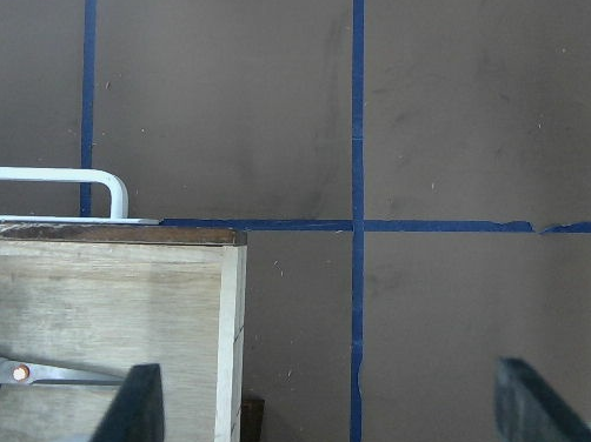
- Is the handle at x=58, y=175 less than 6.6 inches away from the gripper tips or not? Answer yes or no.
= No.
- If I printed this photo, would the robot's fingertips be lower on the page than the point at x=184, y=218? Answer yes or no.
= Yes.
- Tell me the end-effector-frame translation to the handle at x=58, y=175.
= Left 6.0 inches; up 1.6 inches; forward 7.2 inches.
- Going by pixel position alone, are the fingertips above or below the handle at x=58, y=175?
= Below.
